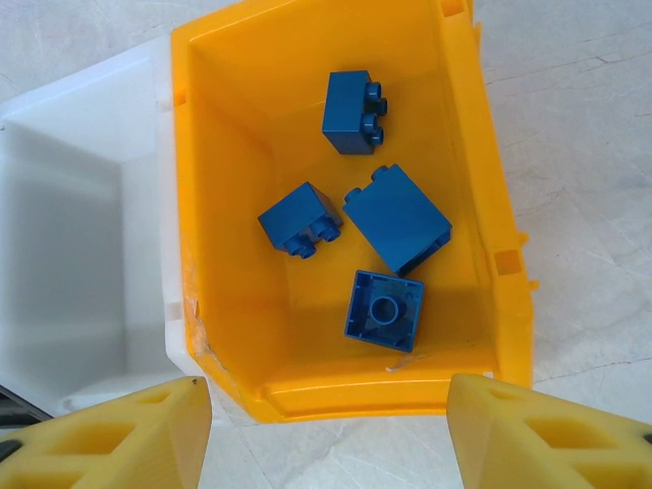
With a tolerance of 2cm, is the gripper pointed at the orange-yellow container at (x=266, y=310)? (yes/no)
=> No.
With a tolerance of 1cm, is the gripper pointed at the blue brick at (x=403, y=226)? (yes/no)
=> No.
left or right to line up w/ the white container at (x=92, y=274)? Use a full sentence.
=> With respect to the fingers, the white container at (x=92, y=274) is located on the left.
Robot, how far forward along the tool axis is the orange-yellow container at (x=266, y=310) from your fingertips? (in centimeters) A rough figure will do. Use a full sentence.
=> In the gripper's forward direction, the gap from the tips to the orange-yellow container at (x=266, y=310) measures 9cm.
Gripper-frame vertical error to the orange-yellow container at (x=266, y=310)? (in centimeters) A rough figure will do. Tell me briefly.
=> Go 4cm down.
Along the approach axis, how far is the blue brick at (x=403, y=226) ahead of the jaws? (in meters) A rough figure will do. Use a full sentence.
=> Along the tool axis, the blue brick at (x=403, y=226) sits beyond the tool tip by 0.09m.
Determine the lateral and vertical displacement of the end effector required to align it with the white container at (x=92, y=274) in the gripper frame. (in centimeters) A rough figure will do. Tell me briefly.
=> The gripper should go 14cm left and 5cm down.
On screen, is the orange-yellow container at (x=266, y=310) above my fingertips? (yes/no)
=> Yes.
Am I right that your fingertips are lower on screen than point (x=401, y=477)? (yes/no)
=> No.
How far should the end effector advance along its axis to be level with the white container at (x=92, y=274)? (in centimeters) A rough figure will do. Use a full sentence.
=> The forward distance from the fingertips along the gripper's pointing direction to the white container at (x=92, y=274) is 14cm.
